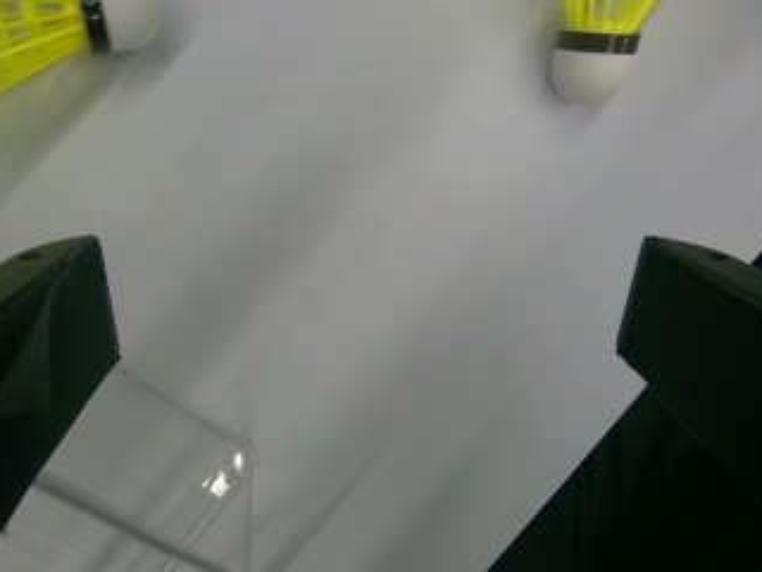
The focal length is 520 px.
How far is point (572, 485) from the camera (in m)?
0.26
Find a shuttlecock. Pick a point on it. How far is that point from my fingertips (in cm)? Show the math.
Where the fingertips would meet: pixel (368, 263), depth ≈ 10.8 cm
Shuttlecock: pixel (598, 36), depth ≈ 16.8 cm
Forward = object depth - fingertip depth = 16.8 - 10.8 = 6.0 cm
Right of the fingertips ≈ 7.8 cm
Down from the fingertips ≈ -7.7 cm
Distance = √(forward² + right² + down²) = √(6.0² + 7.8² + (-7.7)²) = 12.5 cm
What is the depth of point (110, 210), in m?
0.18
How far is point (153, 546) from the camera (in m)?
0.21
